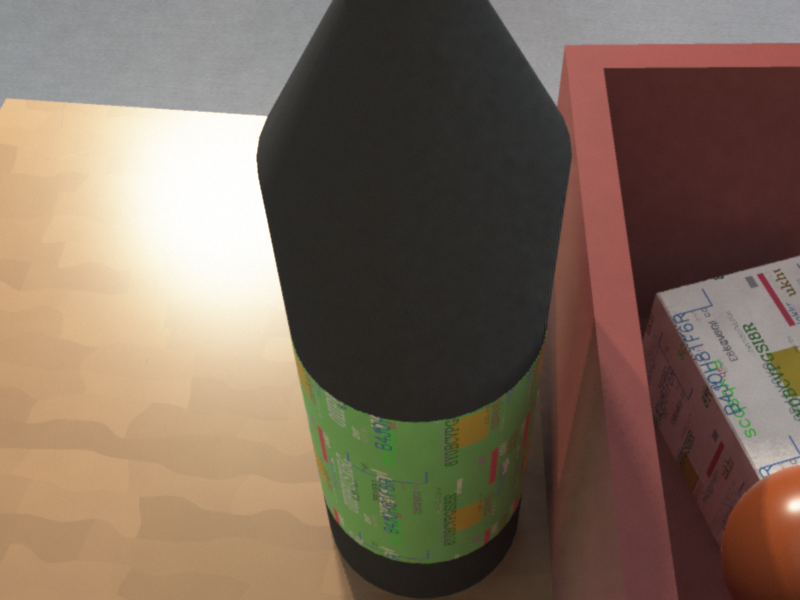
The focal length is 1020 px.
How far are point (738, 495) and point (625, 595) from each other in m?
0.168

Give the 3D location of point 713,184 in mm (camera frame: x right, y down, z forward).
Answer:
(137, -50, 445)

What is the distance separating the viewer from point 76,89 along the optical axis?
1.967 meters

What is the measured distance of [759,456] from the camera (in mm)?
401

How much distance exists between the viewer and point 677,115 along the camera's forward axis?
413mm

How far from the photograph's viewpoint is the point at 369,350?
0.292 meters

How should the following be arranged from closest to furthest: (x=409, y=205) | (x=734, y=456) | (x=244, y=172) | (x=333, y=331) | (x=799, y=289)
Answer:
(x=409, y=205) < (x=333, y=331) < (x=734, y=456) < (x=799, y=289) < (x=244, y=172)

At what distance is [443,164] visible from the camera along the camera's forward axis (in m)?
0.248

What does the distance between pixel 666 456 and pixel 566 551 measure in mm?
106

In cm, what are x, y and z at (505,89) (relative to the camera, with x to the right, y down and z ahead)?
(2.6, -5.2, 25.1)

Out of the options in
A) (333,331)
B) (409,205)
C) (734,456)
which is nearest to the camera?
(409,205)

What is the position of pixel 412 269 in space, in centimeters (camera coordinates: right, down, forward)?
(0.3, -0.8, 25.9)

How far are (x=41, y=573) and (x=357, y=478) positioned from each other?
0.182 metres

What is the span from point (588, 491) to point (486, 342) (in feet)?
0.253

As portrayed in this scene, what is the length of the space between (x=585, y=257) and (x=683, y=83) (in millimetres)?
101

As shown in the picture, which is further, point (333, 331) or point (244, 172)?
point (244, 172)

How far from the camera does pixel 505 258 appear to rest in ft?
0.873

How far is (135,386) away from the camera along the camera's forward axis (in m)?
0.516

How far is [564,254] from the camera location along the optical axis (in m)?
0.404

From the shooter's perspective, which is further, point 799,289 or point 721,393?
point 799,289

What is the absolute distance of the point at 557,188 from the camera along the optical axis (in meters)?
0.271

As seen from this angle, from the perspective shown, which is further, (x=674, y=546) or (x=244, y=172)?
(x=244, y=172)

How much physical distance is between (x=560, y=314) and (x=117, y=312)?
25.0cm
